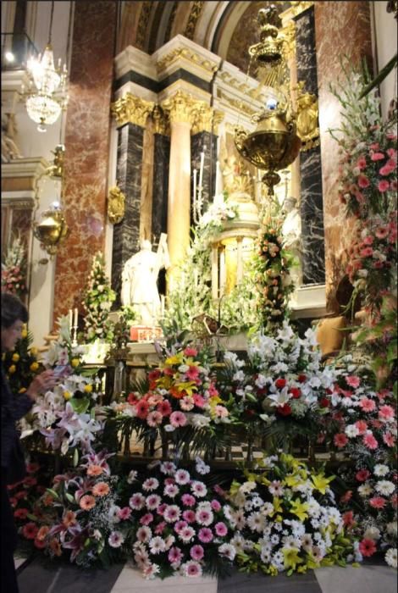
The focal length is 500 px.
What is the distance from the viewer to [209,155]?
11352 mm

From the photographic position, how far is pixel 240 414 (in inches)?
131

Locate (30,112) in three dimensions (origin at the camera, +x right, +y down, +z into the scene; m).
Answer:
(-3.46, -3.79, 10.30)

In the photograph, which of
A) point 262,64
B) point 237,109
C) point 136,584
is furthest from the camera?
point 237,109

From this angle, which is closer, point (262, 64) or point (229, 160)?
point (262, 64)

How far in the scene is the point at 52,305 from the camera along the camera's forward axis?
1162 cm

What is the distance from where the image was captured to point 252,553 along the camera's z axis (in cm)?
296

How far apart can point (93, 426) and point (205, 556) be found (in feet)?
3.45

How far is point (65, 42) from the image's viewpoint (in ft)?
44.8

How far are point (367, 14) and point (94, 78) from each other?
7106mm

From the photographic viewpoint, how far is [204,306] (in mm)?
9594

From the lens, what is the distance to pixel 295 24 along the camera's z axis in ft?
26.3

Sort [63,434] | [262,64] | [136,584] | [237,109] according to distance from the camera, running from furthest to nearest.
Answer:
[237,109] → [262,64] → [63,434] → [136,584]

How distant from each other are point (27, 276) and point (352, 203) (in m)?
10.7

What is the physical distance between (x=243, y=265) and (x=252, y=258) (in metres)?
1.80

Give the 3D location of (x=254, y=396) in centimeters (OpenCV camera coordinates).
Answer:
(37, 66, 332)

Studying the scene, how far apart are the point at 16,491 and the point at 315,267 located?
507cm

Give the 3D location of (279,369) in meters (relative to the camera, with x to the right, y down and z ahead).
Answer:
(0.53, 0.48, 3.26)

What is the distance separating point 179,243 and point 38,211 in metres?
5.03

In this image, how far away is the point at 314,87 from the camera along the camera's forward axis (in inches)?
302

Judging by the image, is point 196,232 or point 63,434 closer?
point 63,434

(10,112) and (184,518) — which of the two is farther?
(10,112)

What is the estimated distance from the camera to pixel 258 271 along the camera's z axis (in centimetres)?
658
